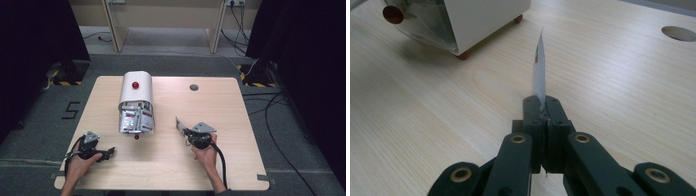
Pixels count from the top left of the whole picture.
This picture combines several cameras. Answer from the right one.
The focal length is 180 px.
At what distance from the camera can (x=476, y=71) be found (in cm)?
20.7

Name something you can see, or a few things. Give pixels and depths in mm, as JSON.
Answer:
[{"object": "container", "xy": [481, 18], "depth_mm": 203}]

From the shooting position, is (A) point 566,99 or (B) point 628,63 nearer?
(A) point 566,99

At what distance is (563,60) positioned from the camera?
22.2cm

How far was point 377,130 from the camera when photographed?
0.154m

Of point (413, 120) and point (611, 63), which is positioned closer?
point (413, 120)

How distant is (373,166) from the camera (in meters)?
0.133

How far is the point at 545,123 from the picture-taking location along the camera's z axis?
87 millimetres

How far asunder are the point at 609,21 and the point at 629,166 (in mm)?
252

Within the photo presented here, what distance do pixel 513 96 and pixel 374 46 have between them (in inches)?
8.50

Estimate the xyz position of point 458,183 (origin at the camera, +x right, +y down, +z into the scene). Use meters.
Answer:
(-0.019, 0.025, 0.052)

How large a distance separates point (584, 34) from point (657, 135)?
172mm

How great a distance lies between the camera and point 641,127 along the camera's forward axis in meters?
0.158

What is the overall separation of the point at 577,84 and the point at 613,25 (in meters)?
0.160

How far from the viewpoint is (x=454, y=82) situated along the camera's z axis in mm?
195

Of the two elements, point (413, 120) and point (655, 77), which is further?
point (655, 77)

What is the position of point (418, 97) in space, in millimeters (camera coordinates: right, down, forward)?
(-106, 0, 180)

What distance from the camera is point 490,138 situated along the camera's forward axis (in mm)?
150
